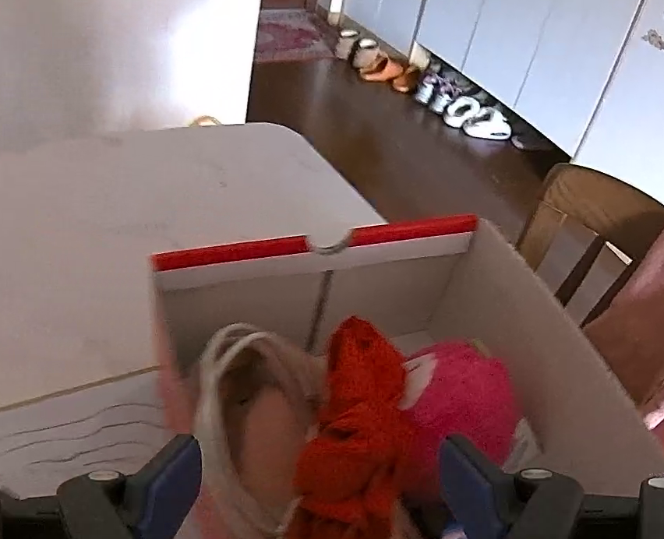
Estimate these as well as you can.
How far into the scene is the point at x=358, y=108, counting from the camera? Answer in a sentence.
Judging by eye, the point at x=358, y=108 is 2.39 meters from the camera.
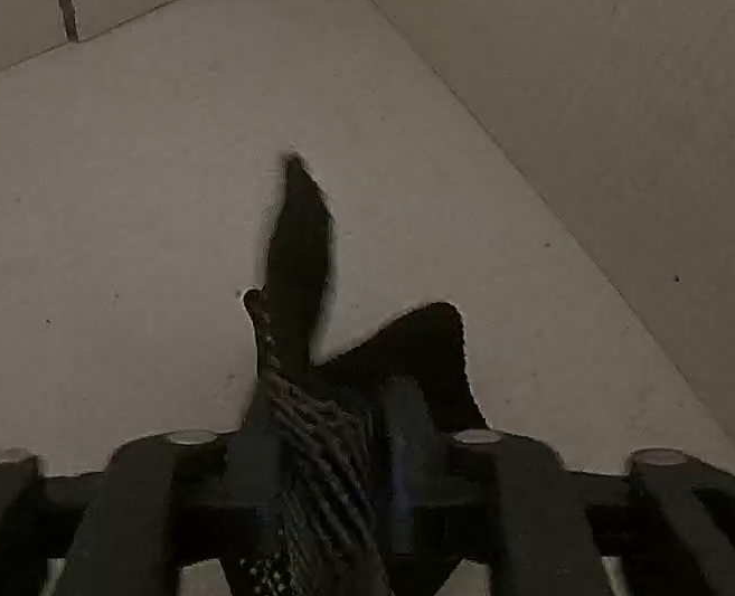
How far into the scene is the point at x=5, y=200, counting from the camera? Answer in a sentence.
Judging by eye, the point at x=5, y=200 is 0.23 meters from the camera.
